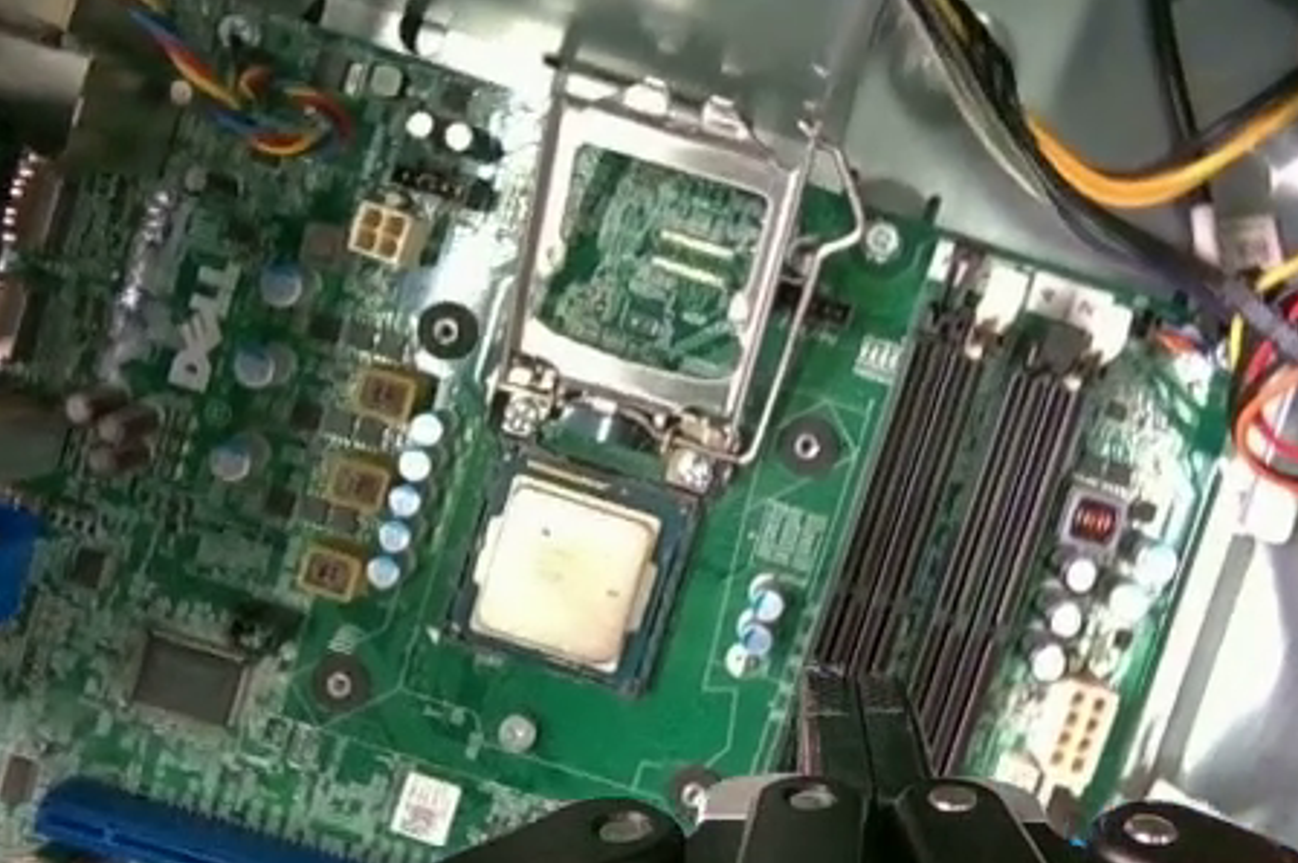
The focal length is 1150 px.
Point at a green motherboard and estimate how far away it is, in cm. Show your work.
Position in the image: (323, 624)
Endpoints: (7, 499), (1111, 791)
Span in the image = sqrt((1111 - 7)^2 + (791 - 499)^2) = 1142 px
Actual span: about 22.8 cm
Distance = focal length * actual span / span in the image = 1150 * 22.8 / 1142 = 23.0 cm
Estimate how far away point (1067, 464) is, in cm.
22.7
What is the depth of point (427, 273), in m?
0.23
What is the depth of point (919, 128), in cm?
23.6
